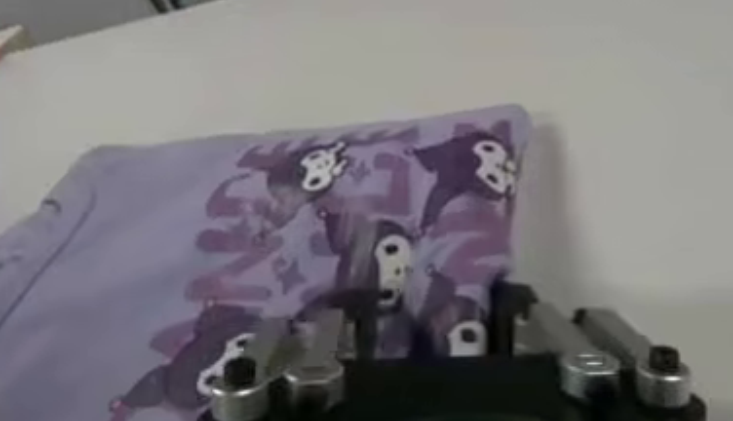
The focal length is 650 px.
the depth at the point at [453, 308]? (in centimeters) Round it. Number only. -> 24
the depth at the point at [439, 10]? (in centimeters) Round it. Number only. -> 42
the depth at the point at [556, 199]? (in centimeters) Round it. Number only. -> 25
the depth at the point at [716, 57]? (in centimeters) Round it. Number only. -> 27
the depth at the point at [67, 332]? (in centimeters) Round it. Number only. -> 30
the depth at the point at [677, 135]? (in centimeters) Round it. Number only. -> 25
